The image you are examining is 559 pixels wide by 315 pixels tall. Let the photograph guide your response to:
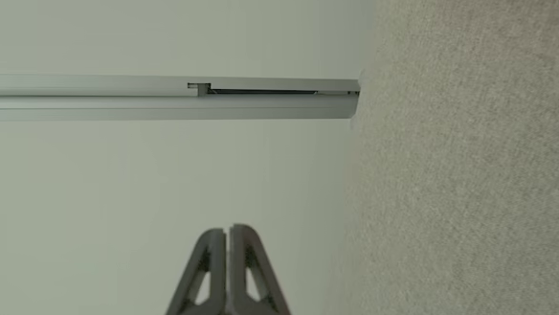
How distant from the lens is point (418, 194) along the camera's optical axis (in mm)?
267

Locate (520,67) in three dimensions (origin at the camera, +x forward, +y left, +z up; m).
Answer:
(0.195, -0.091, 0.034)

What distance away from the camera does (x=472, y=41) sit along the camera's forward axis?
0.228m

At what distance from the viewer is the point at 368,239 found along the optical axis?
0.335m

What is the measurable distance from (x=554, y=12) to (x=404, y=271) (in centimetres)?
15.2

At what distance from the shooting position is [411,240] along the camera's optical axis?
0.271 m

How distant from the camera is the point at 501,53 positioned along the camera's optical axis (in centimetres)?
20.6

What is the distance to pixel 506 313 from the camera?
0.621 ft

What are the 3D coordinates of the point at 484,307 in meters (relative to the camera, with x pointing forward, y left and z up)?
(0.202, -0.085, -0.063)

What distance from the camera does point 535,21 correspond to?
0.188 meters

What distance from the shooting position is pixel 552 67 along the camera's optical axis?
7.04 inches

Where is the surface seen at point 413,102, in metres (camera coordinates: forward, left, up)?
(0.282, -0.075, 0.030)

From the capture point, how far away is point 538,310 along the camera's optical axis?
17.3 cm
